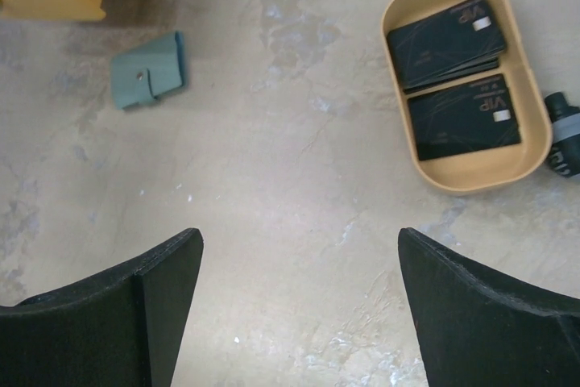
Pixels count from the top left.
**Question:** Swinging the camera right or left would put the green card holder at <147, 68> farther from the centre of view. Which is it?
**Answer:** right

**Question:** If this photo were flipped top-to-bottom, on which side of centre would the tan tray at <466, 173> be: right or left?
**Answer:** right

